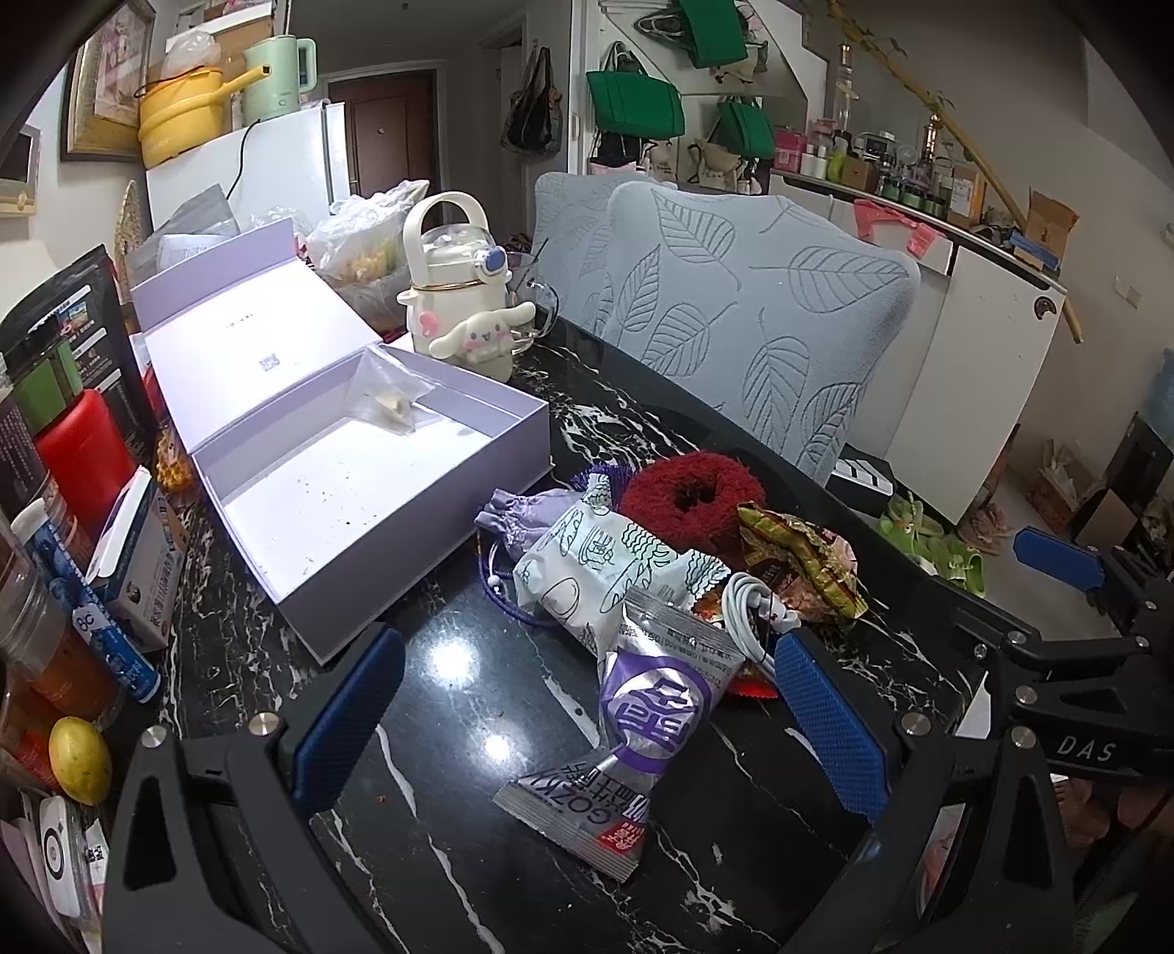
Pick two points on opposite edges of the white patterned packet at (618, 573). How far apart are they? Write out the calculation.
Actual size ≈ 6.6 cm
Edges: (573, 636), (649, 533)
Size in pixels = √((649 - 573)² + (636 - 533)²) = 128 px
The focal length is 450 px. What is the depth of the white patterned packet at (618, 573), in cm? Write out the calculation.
Depth = focal length · actual size / size in pixels = 450 · 6.6 / 128 = 23.2 cm
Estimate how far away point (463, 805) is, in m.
0.169
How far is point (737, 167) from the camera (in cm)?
188.7
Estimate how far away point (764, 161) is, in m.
1.906
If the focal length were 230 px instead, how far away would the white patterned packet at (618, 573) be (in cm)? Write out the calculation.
Depth = focal length · actual size / size in pixels = 230 · 6.6 / 128 = 11.9 cm
